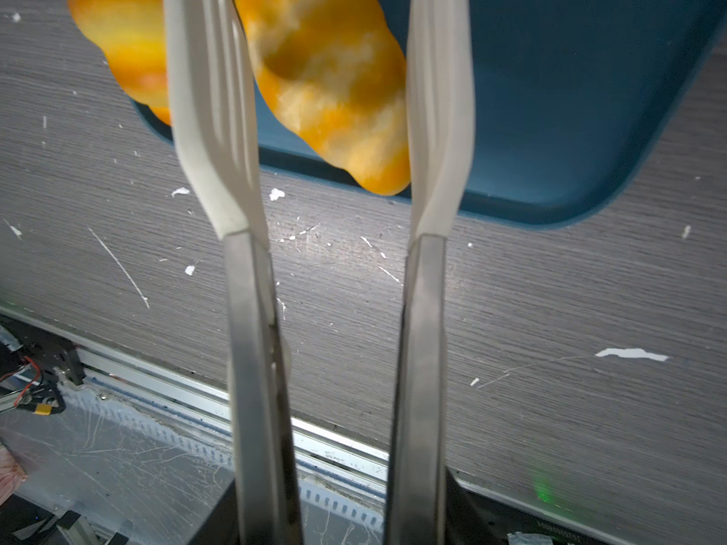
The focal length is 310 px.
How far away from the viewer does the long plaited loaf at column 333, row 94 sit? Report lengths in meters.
about 0.125 m
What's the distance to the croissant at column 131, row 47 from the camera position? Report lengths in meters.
about 0.127 m
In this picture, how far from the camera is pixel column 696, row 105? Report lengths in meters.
about 0.138 m
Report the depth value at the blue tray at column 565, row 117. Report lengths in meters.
about 0.145 m
